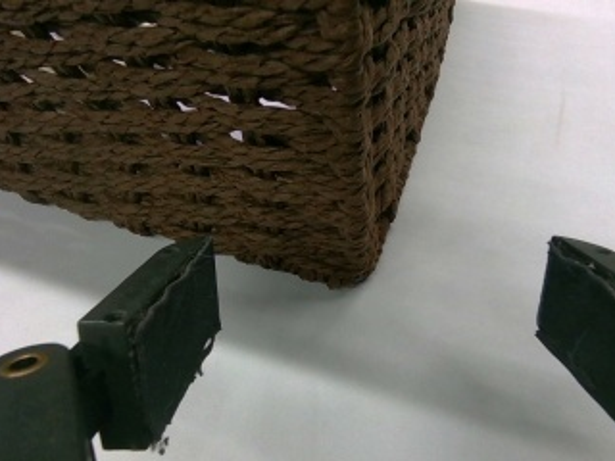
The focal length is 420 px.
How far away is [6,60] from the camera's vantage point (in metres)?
0.120

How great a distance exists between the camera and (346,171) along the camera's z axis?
0.100 m

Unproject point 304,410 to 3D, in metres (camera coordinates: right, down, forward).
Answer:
(-0.001, 0.049, 0.114)

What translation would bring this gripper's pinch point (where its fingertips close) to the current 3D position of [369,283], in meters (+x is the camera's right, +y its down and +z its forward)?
(0.003, 0.011, 0.028)

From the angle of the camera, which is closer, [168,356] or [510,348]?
[168,356]

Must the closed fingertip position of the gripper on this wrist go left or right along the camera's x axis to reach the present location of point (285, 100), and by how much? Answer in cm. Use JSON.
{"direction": "left", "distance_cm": 2.3}

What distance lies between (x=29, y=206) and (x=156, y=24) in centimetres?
12.4

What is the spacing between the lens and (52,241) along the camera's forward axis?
0.537 ft

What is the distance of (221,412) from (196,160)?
0.070 m

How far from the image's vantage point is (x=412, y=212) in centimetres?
15.8

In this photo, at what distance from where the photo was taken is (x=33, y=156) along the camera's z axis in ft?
0.514

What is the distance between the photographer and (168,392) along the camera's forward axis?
73mm

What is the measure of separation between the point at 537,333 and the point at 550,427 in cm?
3.6

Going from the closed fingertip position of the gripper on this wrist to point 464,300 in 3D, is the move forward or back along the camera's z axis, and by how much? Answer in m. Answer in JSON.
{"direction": "forward", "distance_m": 0.020}

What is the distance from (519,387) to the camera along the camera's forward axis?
11.3cm

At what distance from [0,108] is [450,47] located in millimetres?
218

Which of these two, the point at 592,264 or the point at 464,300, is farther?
the point at 464,300

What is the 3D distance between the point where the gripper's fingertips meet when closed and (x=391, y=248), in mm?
38

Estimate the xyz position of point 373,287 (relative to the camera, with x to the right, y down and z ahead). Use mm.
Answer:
(22, 19, 138)

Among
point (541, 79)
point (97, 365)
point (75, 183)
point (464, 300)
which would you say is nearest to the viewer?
point (97, 365)

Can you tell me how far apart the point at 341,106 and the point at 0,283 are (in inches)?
5.44

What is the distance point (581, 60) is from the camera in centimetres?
22.1

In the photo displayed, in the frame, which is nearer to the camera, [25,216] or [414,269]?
[414,269]

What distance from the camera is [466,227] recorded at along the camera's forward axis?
151mm

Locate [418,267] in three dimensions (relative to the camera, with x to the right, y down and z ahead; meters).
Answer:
(0.038, 0.013, 0.142)

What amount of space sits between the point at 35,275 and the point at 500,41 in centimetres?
26.1

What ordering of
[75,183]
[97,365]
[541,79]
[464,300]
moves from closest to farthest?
[97,365]
[464,300]
[75,183]
[541,79]
